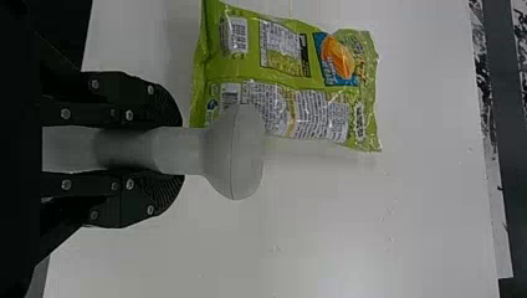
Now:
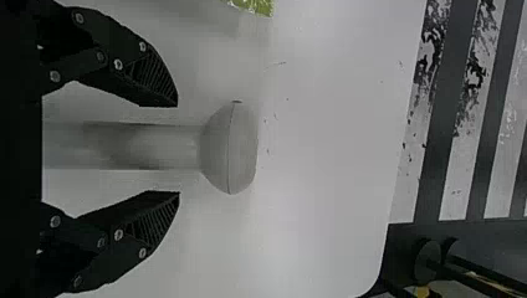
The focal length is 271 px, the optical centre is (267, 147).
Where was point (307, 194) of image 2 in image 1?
[423, 268]
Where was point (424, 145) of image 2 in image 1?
[500, 188]
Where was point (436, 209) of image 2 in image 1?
out of view
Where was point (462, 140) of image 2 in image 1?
out of view
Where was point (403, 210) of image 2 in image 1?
[497, 263]
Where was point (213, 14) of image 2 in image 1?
[342, 155]
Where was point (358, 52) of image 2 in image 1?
[436, 151]
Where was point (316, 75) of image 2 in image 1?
[410, 175]
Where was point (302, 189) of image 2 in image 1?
[418, 264]
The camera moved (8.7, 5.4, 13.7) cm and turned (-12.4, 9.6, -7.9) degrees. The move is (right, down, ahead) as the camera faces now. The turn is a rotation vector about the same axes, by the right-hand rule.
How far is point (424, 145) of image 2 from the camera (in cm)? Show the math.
Same point in image 1: (500, 188)
Lens distortion: small
Corrected for the turn = (500, 188) rotated by (12.4, -9.6, 7.9) degrees = (424, 152)
Disparity in y = 152 − 145 = 7 px, too small to triangulate
Depth ≈ 173.1 cm
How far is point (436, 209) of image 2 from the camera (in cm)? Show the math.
Same point in image 1: out of view, so can't triangulate
Depth ≈ 189.5 cm
